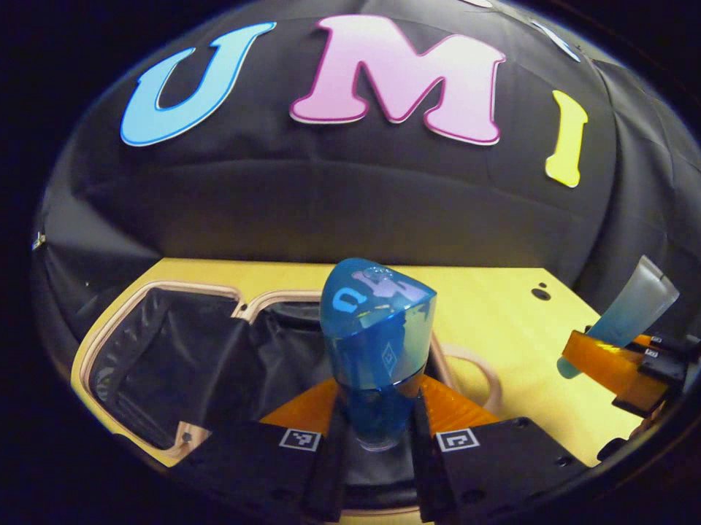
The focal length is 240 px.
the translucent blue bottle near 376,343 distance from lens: 0.067 metres
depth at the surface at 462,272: 0.499 metres
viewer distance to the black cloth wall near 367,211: 0.404 metres
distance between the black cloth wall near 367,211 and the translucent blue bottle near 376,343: 0.363 metres
